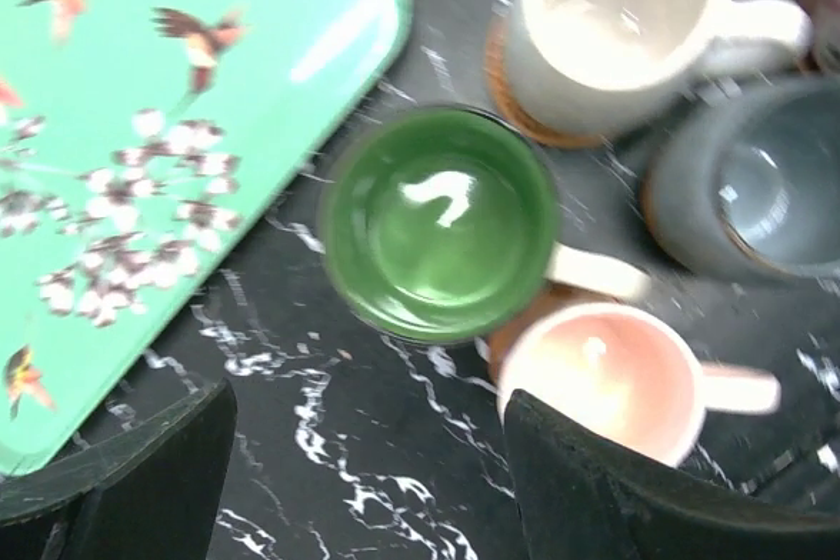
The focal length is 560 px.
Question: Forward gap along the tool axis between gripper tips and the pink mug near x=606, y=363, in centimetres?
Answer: Approximately 9.0 centimetres.

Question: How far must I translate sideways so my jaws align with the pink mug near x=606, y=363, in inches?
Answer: Right 4.8 inches.

